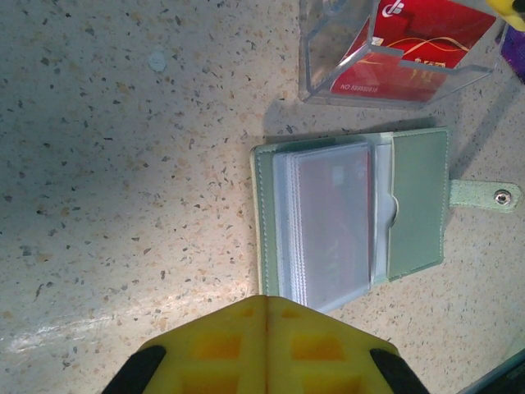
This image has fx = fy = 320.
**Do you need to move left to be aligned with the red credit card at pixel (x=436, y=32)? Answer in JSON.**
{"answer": false}

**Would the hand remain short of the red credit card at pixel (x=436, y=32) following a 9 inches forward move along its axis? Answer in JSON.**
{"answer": false}

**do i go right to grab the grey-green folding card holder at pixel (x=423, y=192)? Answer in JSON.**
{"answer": true}

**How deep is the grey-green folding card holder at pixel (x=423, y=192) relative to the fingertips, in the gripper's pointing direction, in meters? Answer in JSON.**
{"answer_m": 0.135}

